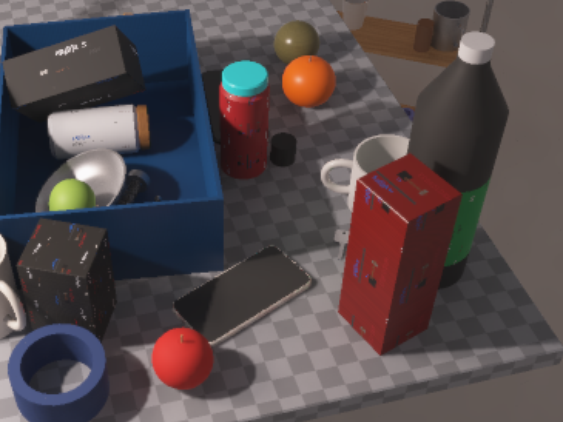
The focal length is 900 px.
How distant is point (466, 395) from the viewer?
2.063 m

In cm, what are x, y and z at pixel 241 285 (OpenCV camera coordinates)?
(-4.7, 8.7, 104.6)

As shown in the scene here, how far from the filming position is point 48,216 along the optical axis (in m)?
0.958

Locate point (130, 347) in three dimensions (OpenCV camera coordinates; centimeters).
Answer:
(-16.7, 15.2, 98.6)

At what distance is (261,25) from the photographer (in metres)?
1.433

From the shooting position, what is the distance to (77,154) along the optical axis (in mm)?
1143

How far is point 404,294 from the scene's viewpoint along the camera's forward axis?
0.939m

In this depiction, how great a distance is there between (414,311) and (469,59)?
0.271 meters

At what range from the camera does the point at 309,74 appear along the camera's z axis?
48.95 inches

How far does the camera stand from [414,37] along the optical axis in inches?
98.95

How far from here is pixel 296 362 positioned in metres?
0.985

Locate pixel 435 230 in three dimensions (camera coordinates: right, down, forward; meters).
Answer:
(0.145, 0.018, 0.891)

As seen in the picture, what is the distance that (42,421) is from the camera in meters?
0.896
